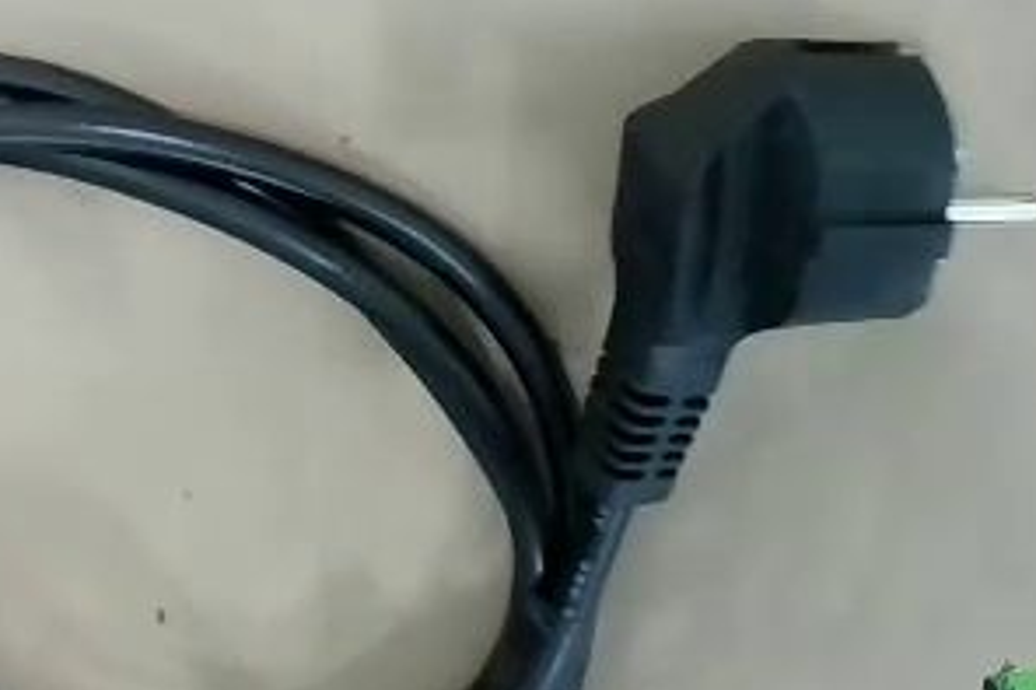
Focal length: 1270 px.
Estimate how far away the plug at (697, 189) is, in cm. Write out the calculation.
Physical size ≈ 3.3 cm
Endpoints: (638, 109), (795, 323)
Apparent size = √((795 − 638)² + (323 − 109)²) = 265 px
Depth = focal length × physical size / apparent size = 1270 × 3.3 / 265 = 15.8 cm
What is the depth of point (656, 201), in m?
0.154
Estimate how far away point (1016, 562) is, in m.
0.203
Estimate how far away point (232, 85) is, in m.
0.176
